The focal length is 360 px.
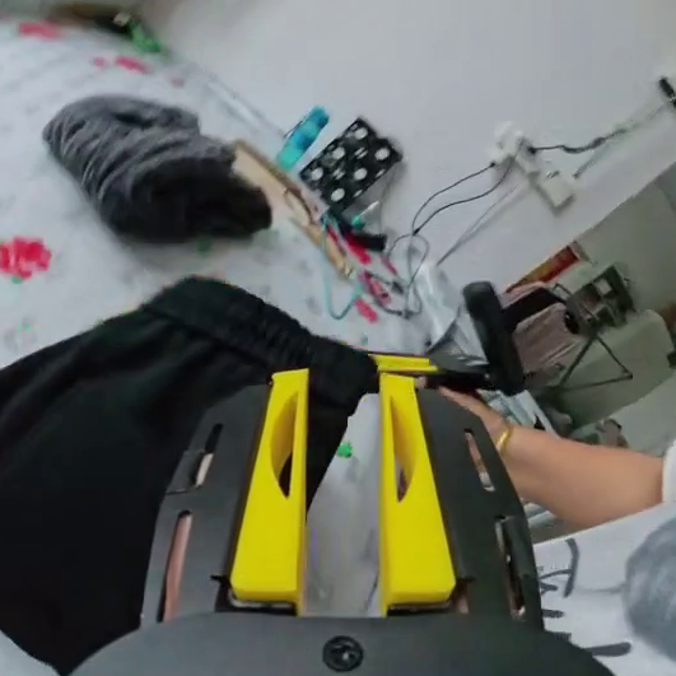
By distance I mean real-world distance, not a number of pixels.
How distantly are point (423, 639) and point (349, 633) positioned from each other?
0.012m

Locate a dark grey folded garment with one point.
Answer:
(144, 168)

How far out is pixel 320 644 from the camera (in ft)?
0.139

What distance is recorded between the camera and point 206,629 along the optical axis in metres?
0.043

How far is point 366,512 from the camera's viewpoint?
0.450 m

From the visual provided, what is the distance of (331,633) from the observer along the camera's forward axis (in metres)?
0.044

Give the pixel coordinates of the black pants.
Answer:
(55, 467)

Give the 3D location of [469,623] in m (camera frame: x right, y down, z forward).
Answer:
(0.021, 0.046, 0.044)

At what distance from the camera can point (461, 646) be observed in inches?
1.60

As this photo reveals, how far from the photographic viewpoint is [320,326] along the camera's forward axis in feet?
2.312

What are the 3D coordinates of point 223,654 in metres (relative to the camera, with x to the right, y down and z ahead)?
(-0.019, 0.048, 0.040)

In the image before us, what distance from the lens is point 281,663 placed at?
0.129 ft

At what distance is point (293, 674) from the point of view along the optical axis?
38mm
